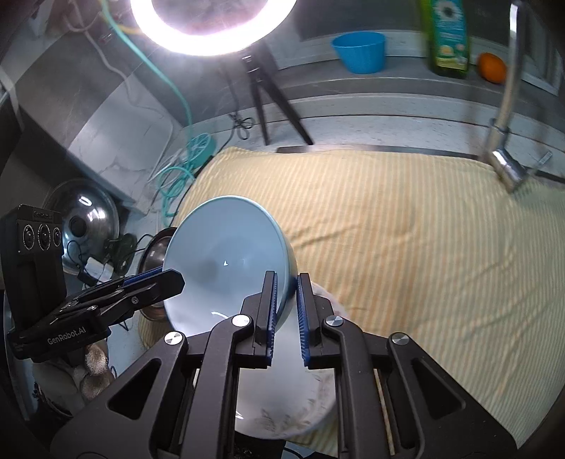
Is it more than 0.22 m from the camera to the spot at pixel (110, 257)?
Yes.
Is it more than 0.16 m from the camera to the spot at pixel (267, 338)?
No.
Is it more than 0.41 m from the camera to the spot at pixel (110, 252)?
Yes.
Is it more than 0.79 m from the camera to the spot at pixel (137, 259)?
No.
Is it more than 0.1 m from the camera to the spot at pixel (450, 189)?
Yes.
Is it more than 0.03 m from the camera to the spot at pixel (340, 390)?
Yes.
